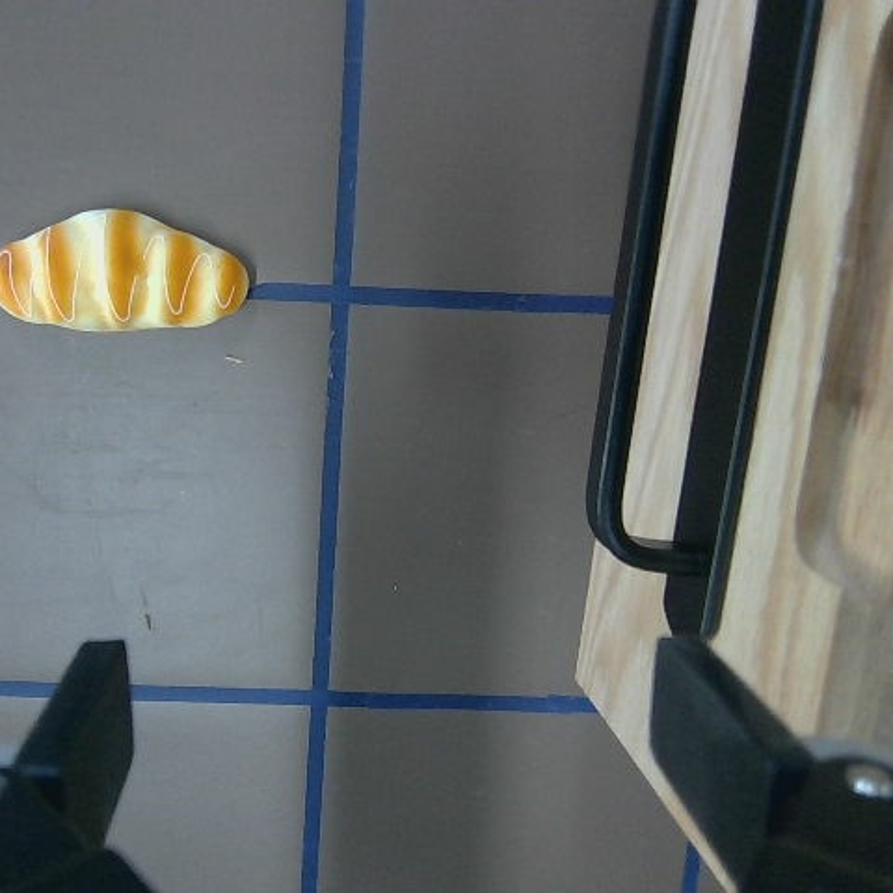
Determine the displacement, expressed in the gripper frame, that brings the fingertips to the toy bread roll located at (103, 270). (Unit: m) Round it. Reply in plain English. The move is 0.12 meters left, 0.07 meters up and 0.25 meters forward.
